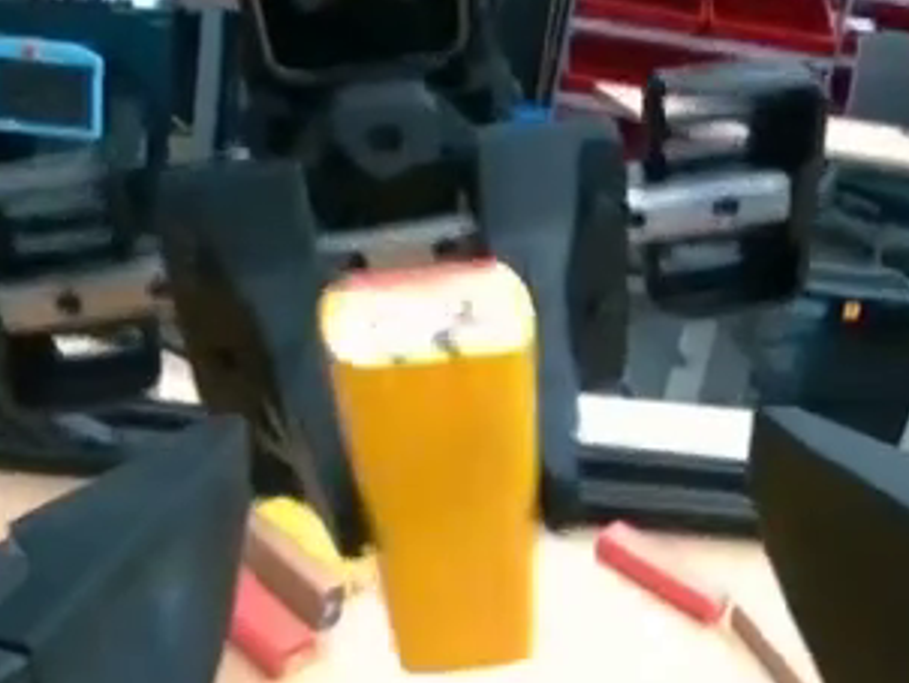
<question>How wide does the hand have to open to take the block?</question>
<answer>From the image, the width of the block is estimated at 23mm.</answer>
